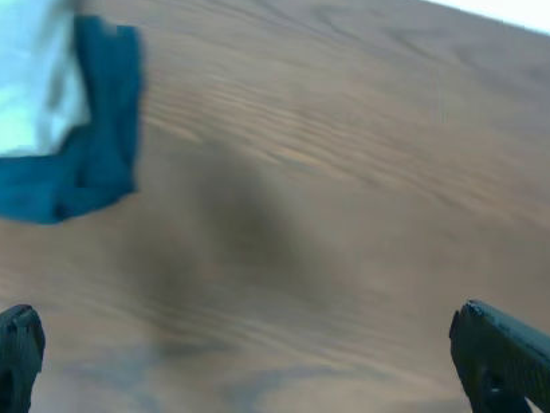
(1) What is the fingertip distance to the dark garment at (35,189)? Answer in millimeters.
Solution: The dark garment at (35,189) is 286 mm away.
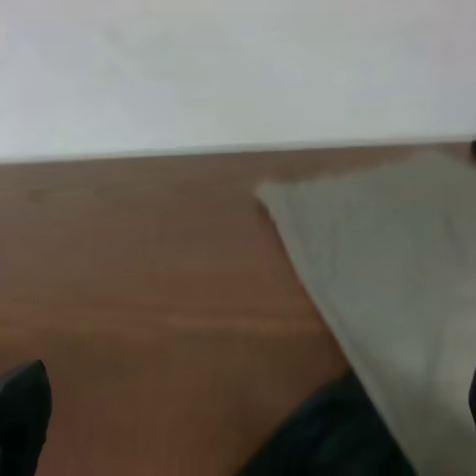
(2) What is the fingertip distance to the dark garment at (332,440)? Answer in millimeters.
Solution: The dark garment at (332,440) is 182 mm away.
